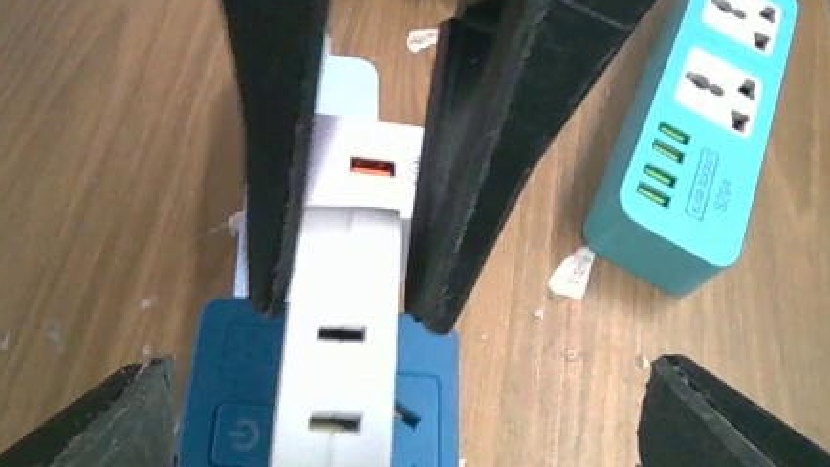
hand-cam up/down offset from the gripper axis to the blue socket at x=230, y=435 (inches; count up as positive): -2
forward TCP travel left to the plug at x=339, y=341 (inches): 1
the plug at x=339, y=341 lateral side relative to the gripper: left
left or right from the fingertips to the blue socket at x=230, y=435: left
